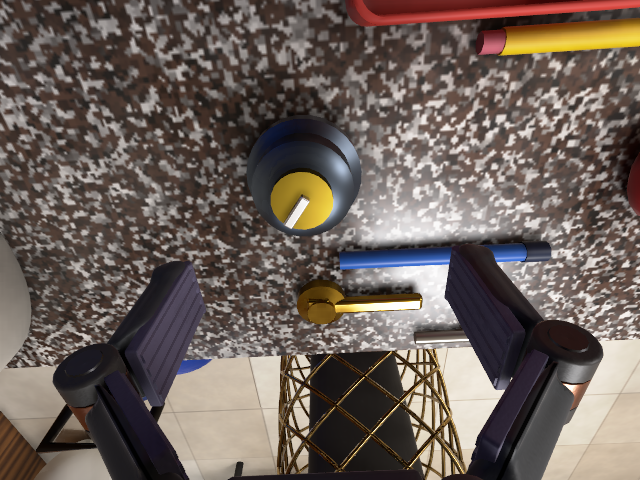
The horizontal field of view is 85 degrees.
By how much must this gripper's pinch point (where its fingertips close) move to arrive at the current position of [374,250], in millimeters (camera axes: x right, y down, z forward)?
(35, -8, 95)

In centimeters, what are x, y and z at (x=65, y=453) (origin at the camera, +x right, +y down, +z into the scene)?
(-126.6, 106.2, 172.4)

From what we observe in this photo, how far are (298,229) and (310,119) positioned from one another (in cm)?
5.6

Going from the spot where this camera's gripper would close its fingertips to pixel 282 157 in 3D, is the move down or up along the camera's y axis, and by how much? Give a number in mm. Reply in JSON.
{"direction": "up", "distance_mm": 54}

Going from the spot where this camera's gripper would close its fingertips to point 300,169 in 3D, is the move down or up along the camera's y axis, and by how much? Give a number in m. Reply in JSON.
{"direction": "up", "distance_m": 0.047}

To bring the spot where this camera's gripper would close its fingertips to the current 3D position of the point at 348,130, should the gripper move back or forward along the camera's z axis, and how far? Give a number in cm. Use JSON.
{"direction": "forward", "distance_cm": 5.9}

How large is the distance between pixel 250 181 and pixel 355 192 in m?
0.06

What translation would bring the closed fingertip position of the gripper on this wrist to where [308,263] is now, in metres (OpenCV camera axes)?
(-0.009, 0.002, 0.105)

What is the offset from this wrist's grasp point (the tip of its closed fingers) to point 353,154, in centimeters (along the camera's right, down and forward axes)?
(1.7, -6.0, 4.9)

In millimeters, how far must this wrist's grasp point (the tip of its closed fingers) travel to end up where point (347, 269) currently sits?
109

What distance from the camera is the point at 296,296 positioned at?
255 millimetres

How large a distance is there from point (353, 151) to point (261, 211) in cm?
5.8

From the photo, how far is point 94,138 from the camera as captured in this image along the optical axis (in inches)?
7.71

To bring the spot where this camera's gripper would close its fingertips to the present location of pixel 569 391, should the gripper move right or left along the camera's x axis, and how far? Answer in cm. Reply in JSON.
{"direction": "right", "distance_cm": 5.9}

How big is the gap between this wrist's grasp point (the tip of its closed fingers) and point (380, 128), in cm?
10.2

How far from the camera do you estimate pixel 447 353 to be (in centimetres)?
157.5

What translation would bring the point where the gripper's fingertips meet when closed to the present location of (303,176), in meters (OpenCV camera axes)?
(-0.009, -0.044, 0.023)

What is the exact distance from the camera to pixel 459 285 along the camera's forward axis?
0.12 metres

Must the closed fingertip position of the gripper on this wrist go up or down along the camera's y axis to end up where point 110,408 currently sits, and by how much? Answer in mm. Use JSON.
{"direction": "down", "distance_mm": 24}

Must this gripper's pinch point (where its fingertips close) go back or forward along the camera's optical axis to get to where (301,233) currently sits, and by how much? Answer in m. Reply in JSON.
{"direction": "forward", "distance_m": 0.050}
